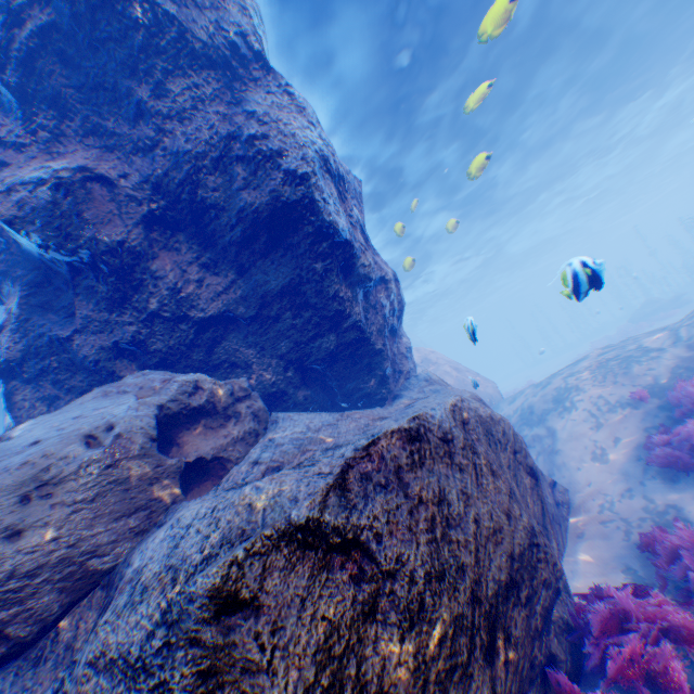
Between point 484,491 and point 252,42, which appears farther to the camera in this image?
point 252,42

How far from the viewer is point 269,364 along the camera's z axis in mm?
6059

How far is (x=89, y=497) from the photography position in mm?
3111

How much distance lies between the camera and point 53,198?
423 centimetres

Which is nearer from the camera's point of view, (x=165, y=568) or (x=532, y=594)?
(x=165, y=568)

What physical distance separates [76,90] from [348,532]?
6.33m

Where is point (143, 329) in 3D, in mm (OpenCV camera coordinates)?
(-3012, -265, 5141)

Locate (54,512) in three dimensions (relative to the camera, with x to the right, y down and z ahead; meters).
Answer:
(-2.48, 1.40, 2.94)

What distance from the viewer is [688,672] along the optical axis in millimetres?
3279

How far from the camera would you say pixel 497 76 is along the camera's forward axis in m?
13.6

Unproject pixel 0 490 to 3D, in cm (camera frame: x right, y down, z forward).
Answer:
(-285, 118, 285)

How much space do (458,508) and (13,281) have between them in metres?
7.11

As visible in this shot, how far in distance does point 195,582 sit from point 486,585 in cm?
194

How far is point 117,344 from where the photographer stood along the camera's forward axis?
5078 millimetres

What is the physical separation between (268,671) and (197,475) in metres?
3.06

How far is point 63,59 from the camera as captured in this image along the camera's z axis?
4473mm

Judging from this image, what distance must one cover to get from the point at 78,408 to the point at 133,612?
321 cm

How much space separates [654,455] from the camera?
5.87 metres

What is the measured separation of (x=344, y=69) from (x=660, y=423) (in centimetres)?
1198

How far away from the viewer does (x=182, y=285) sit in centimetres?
524

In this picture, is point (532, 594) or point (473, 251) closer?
point (532, 594)

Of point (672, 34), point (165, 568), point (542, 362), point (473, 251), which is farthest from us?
point (542, 362)

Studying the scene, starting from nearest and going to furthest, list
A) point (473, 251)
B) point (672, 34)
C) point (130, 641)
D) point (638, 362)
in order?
point (130, 641), point (638, 362), point (672, 34), point (473, 251)
